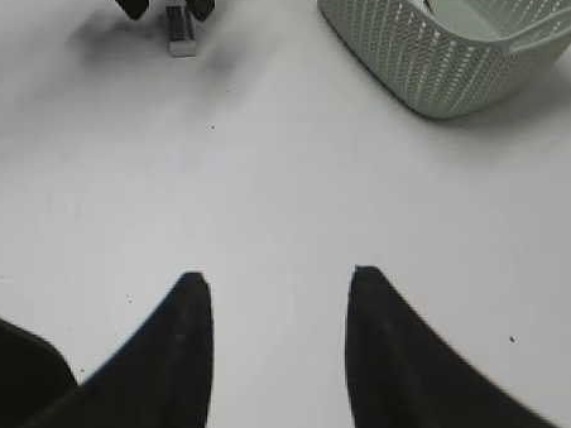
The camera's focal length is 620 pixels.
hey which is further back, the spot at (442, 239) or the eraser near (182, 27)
the eraser near (182, 27)
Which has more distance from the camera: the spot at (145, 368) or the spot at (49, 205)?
the spot at (49, 205)
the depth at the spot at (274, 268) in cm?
38.3 centimeters
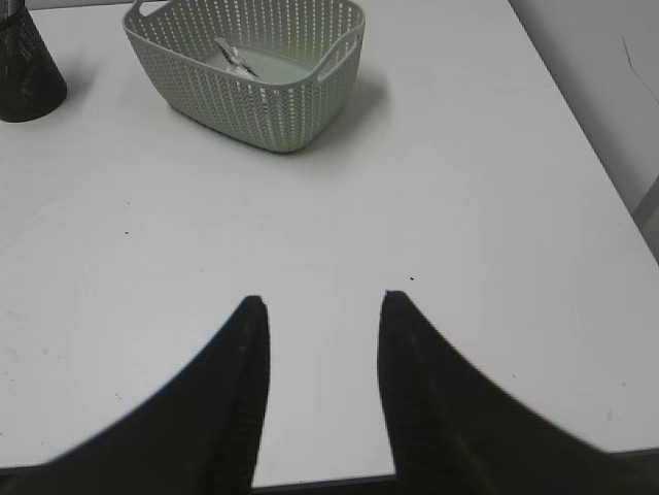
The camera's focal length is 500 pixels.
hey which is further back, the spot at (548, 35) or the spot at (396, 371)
the spot at (548, 35)
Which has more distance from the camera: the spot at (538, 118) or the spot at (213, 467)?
the spot at (538, 118)
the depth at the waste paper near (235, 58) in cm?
52.8 centimeters
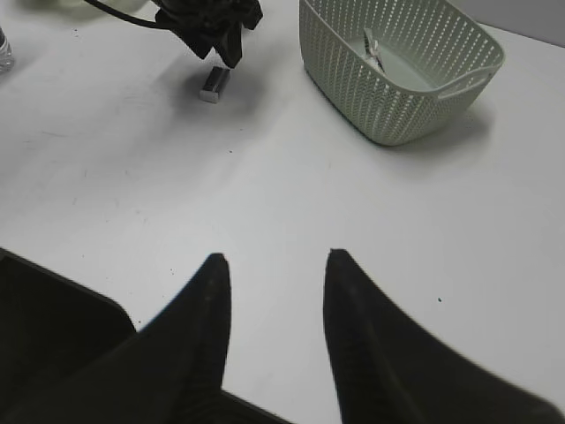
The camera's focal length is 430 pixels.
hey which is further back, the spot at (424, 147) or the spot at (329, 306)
the spot at (424, 147)
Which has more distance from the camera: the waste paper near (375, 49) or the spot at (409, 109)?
the waste paper near (375, 49)
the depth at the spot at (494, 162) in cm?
46.3 centimeters
